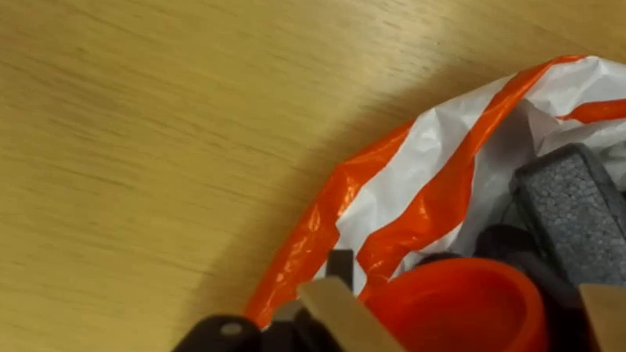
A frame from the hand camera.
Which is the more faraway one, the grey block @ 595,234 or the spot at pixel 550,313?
The grey block @ 595,234
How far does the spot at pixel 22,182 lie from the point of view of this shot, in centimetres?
~23.9 centimetres
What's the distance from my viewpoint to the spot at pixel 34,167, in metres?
~0.239 metres
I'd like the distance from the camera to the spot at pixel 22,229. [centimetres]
~24.2 centimetres
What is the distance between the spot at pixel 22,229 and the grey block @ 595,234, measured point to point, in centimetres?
~23.2 centimetres
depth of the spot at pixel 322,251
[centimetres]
~23.7 centimetres
